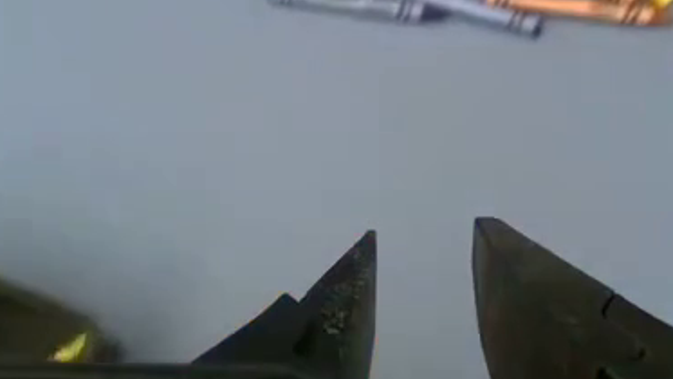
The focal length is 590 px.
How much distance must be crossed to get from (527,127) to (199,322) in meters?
0.171

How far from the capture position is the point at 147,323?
0.264 metres

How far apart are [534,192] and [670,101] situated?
3.00 inches

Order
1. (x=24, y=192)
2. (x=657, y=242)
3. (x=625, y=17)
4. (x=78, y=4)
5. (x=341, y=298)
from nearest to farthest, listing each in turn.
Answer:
(x=341, y=298) → (x=657, y=242) → (x=625, y=17) → (x=24, y=192) → (x=78, y=4)

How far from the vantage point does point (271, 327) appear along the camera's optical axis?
0.219 ft

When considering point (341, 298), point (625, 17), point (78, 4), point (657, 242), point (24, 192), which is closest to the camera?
point (341, 298)

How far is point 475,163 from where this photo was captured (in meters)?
0.263

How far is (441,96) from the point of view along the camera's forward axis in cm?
27.2

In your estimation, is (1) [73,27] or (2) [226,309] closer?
(2) [226,309]

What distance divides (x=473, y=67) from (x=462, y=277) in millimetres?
98

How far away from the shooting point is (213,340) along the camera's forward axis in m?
0.259

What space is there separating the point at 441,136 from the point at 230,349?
219 millimetres

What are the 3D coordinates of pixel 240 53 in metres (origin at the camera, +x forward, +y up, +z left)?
(0.290, 0.068, 0.048)

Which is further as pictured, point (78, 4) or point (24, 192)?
point (78, 4)

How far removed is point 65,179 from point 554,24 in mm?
248

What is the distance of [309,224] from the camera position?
0.266 metres

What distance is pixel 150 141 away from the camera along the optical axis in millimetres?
285

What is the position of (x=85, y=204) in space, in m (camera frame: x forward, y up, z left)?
(0.281, -0.007, 0.119)

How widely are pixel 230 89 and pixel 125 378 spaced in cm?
26.1

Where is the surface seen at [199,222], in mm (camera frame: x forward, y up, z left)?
(272, -15, 63)

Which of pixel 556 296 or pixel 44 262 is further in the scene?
pixel 44 262

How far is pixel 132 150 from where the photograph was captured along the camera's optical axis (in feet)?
0.935

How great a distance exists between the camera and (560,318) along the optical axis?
7.0 cm
